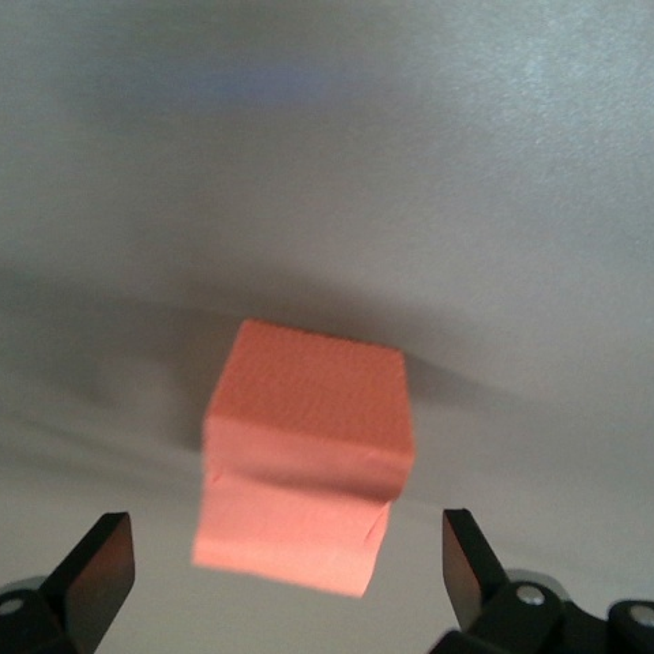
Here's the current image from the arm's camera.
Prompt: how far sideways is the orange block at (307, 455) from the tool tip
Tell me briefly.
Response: Estimate: 0.6 cm right.

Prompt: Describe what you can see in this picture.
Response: An orange-pink, block-shaped object sits on a plain grey surface, with two black gripper fingers open at the bottom corners of the view.

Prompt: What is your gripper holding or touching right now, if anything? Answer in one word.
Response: Nothing

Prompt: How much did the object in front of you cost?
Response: Can't tell from the photo.

